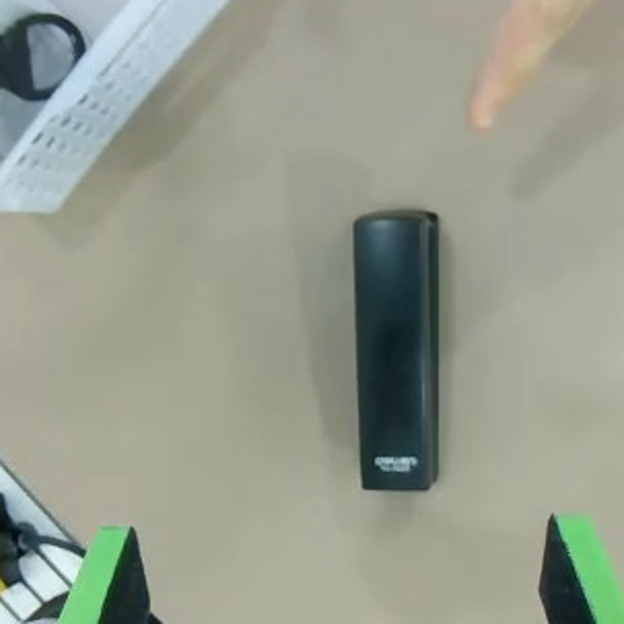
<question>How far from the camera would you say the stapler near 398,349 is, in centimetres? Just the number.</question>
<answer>28.7</answer>
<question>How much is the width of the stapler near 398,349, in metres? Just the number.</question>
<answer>0.031</answer>
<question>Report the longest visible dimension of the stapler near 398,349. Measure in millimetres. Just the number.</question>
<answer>112</answer>
